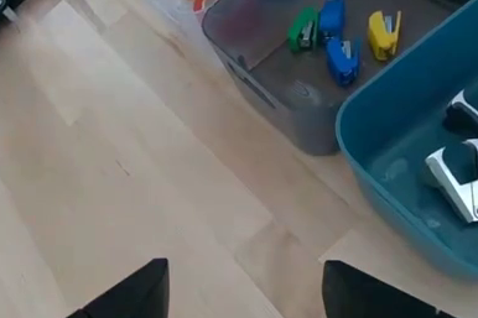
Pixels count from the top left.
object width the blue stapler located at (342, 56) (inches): 1.0
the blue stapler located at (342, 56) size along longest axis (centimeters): 3.8
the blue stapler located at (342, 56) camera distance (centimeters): 33.6
